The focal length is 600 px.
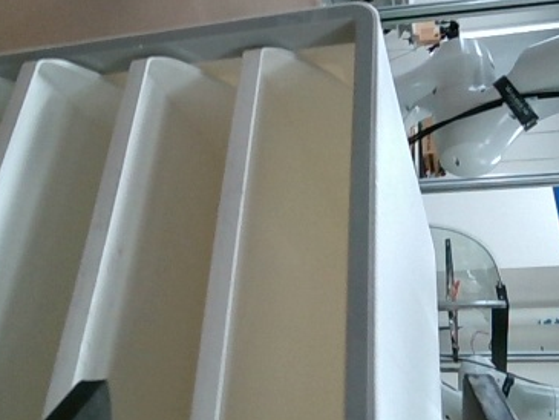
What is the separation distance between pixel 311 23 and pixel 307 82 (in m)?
0.035

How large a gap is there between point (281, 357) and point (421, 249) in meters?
0.174

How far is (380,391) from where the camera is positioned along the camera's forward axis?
229 mm

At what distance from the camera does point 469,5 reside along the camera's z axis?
1.425 metres

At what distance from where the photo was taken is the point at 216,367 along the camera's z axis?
25.1 cm

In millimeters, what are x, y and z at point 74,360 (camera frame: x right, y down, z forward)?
(-89, 65, 271)

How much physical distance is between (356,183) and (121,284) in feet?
0.414

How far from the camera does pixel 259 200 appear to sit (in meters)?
0.301

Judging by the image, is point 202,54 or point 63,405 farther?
point 202,54

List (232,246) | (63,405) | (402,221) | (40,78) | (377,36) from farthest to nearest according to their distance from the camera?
1. (40,78)
2. (402,221)
3. (377,36)
4. (232,246)
5. (63,405)

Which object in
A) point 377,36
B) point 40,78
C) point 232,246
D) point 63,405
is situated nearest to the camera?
point 63,405

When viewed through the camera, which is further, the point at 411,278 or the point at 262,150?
the point at 411,278

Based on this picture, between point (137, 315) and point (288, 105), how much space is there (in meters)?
0.136

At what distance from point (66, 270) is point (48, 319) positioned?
27mm

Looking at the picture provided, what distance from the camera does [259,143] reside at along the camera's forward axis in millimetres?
310

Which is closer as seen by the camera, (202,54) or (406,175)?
(202,54)

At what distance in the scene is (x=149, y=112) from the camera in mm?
337

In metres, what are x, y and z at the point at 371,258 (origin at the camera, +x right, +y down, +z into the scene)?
(0.038, 0.020, 0.247)

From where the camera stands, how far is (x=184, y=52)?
1.114 ft

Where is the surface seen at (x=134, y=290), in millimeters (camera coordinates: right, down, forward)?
(-72, 39, 305)

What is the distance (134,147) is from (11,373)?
13.0 centimetres

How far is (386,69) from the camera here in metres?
0.308

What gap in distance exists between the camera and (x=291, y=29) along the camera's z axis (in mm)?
316
